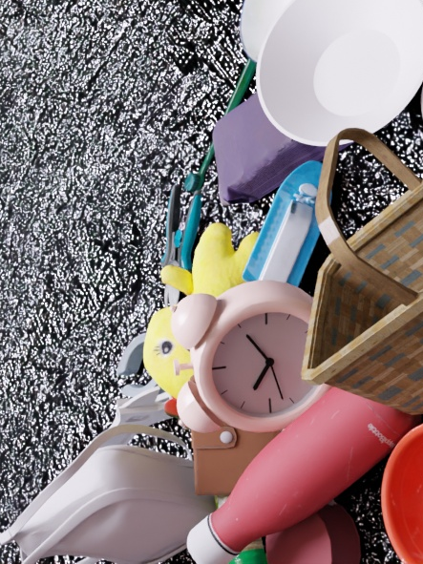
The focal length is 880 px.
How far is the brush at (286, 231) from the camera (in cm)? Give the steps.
Edges: (318, 161), (270, 279)
True size parallel to the image plane ≈ 12.4 cm
Apparent size = √((318 − 270)² + (279 − 161)²) = 127 px
Distance from the camera = focal length × true size / apparent size = 880 × 12.4 / 127 = 85.9 cm
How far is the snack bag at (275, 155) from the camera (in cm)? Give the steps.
Edges: (224, 203), (314, 146)
True size parallel to the image plane ≈ 11.1 cm
Apparent size = √((314 − 224)² + (203 − 146)²) = 107 px
Distance from the camera = focal length × true size / apparent size = 880 × 11.1 / 107 = 91.3 cm
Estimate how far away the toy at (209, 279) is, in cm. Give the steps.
Edges: (225, 224), (184, 425)
True size parallel to the image plane ≈ 21.2 cm
Apparent size = √((225 − 184)² + (425 − 224)²) = 205 px
Distance from the camera = focal length × true size / apparent size = 880 × 21.2 / 205 = 91.0 cm
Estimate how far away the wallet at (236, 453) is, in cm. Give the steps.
Edges: (191, 433), (277, 433)
True size parallel to the image plane ≈ 8.4 cm
Apparent size = 277 − 191 = 86 px
Distance from the camera = focal length × true size / apparent size = 880 × 8.4 / 86 = 86.0 cm
